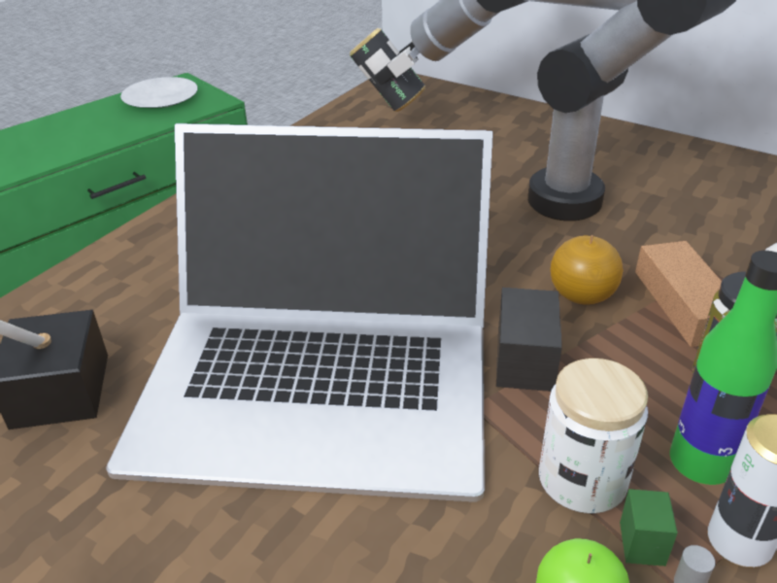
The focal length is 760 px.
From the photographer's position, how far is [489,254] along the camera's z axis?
100.7 cm

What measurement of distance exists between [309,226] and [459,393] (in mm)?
256

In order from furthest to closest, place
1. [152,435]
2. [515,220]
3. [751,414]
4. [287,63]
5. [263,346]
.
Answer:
[287,63] > [515,220] > [263,346] > [152,435] > [751,414]

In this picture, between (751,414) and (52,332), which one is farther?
(52,332)

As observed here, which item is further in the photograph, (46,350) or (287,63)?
(287,63)

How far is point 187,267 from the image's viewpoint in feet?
2.924

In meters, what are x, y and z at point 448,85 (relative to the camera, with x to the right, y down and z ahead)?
(0.114, -0.394, 1.457)

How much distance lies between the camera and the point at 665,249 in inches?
36.76

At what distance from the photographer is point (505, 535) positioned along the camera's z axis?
2.186 ft

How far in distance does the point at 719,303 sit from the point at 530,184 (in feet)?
1.298

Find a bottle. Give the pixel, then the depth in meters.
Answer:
(729,378), 0.627 meters

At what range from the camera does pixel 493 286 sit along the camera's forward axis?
0.952m

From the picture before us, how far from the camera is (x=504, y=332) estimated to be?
2.564 ft

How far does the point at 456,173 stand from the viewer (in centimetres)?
84.4

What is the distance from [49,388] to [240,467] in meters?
0.210

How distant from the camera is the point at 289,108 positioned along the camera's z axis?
3.331 meters

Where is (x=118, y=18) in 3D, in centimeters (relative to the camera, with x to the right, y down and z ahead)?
(-153.6, -155.3, 434.6)

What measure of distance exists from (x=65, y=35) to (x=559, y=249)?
401.4cm

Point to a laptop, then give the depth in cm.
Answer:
[313,356], 83.6 cm
